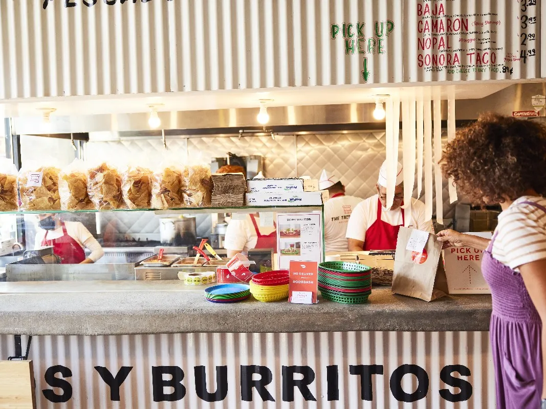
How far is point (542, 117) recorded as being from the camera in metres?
5.13

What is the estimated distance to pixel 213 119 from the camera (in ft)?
15.2

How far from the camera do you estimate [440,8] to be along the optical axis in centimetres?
236

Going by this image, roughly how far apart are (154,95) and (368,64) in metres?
1.15

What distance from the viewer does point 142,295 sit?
2527 mm

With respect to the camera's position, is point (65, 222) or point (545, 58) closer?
point (545, 58)

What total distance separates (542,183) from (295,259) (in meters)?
1.26

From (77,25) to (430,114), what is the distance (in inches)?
82.6

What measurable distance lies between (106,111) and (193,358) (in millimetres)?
1811

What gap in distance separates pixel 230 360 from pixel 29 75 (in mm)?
1901

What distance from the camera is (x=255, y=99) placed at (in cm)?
288

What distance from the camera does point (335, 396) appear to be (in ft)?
8.14

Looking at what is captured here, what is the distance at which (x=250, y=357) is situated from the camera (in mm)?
2495

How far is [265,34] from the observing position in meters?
2.44

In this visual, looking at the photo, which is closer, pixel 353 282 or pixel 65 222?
pixel 353 282

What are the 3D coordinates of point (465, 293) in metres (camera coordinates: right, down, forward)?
(0.99, 0.46, 2.38)

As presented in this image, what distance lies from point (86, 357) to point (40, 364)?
26 centimetres

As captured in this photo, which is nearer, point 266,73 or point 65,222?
point 266,73

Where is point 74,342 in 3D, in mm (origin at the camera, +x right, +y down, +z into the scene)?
(-1070, 747, 2546)

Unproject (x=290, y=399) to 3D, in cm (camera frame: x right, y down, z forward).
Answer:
(9, 104, 249)

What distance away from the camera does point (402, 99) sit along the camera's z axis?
287 centimetres
